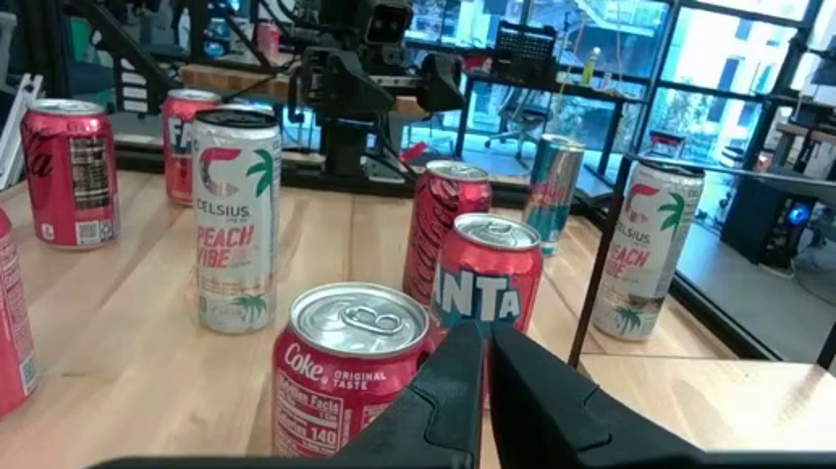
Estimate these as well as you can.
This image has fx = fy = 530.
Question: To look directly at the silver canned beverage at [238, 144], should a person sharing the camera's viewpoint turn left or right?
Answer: Left.

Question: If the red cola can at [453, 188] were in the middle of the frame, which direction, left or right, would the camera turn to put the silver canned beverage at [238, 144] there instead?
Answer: Left.

